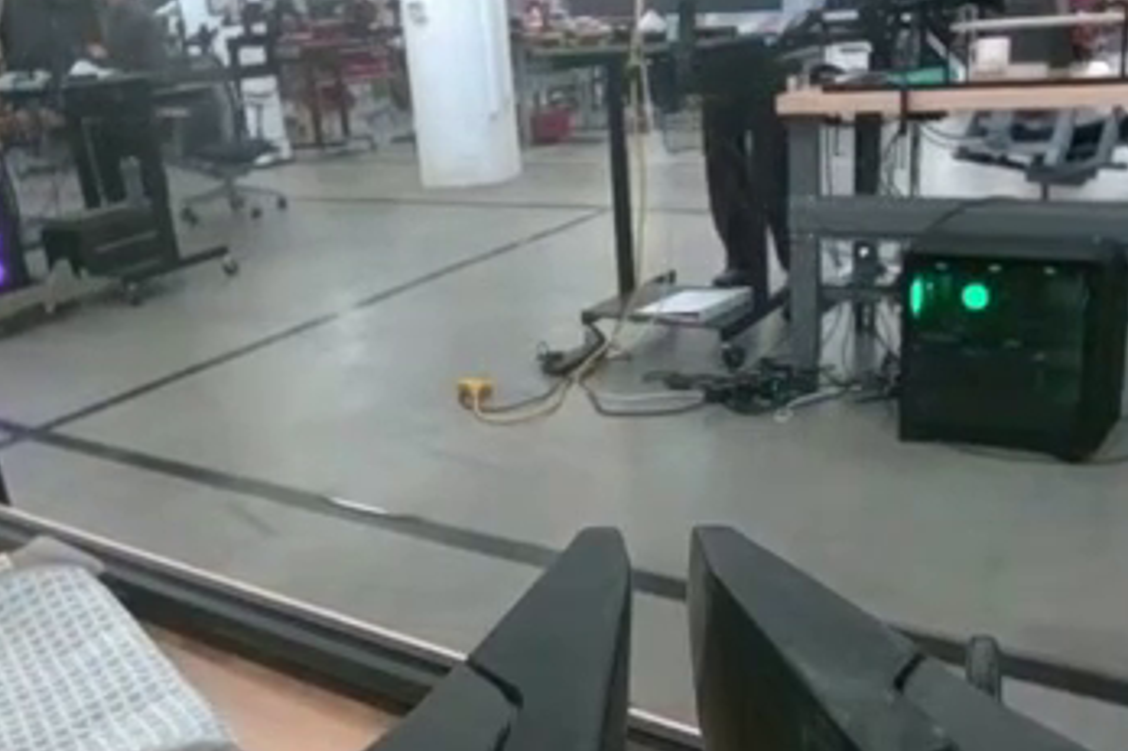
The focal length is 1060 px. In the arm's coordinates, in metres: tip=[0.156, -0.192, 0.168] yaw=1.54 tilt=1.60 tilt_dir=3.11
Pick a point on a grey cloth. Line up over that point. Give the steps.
Grey cloth: pixel (17, 687)
Where the gripper would land: below the image
Offset right in the image ≈ -0.217 m
Offset up in the image ≈ 0.240 m
Image right, in the arm's axes = (cos(yaw), sin(yaw)) = (cos(1.54), sin(1.54)) = (0.031, 1.000)
Image up, in the arm's axes = (-sin(yaw), cos(yaw)) = (-1.000, 0.031)
Move = offset right × image right + offset up × image up = -0.217 × (0.031, 1.000) + 0.240 × (-1.000, 0.031) = (-0.247, -0.210) m
Target = tip + move = (0.156, -0.192) + (-0.247, -0.210) = (-0.091, -0.402) m
Distance to move = √((-0.247)² + (-0.210)²) = 0.324 m
Lined up to begin with (within 0.02 m)? 0.324 ≥ 0.02, so no
